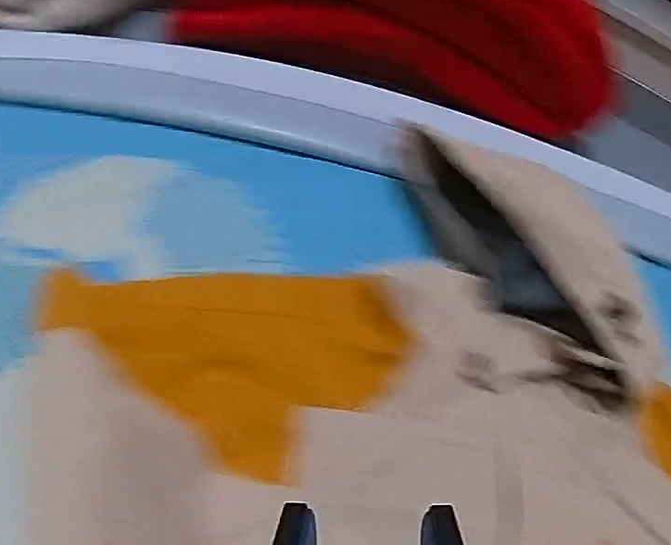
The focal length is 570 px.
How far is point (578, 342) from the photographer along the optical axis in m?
0.423

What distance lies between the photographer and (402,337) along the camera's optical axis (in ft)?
1.283

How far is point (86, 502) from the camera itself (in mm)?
284

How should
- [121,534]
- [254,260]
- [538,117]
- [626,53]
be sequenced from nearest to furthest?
[121,534]
[254,260]
[538,117]
[626,53]

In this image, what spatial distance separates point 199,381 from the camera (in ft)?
1.149

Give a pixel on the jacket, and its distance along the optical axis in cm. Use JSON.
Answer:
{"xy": [419, 484], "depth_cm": 33.3}

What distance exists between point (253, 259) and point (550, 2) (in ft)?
1.440

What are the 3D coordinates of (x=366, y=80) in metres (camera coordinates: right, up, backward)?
(0.036, 0.242, -0.685)

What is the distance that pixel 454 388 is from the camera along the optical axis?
37.9cm

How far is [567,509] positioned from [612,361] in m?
0.121

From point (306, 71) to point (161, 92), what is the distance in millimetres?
169

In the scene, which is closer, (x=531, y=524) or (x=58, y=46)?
(x=531, y=524)

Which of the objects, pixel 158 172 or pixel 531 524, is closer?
pixel 531 524

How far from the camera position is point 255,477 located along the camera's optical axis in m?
0.313

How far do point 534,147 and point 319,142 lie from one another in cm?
28.2

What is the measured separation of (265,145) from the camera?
565 millimetres

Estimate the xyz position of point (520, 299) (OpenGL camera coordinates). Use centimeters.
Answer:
(15.1, -2.0, -45.1)

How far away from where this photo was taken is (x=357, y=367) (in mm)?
378
